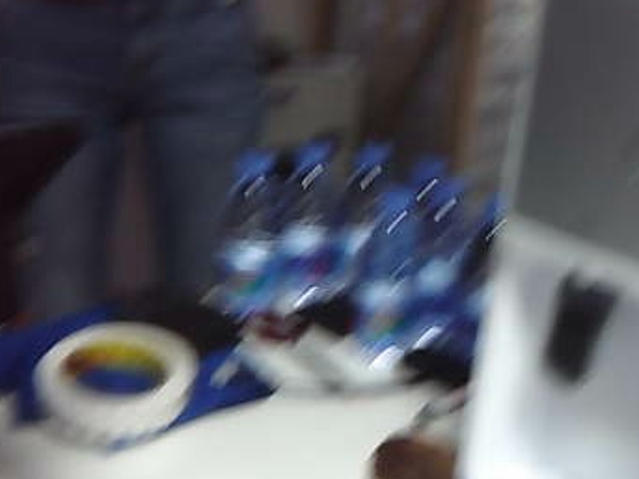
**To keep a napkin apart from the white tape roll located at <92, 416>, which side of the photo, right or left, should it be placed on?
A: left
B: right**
B

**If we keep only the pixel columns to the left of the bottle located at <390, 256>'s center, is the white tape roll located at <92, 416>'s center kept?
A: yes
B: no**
A

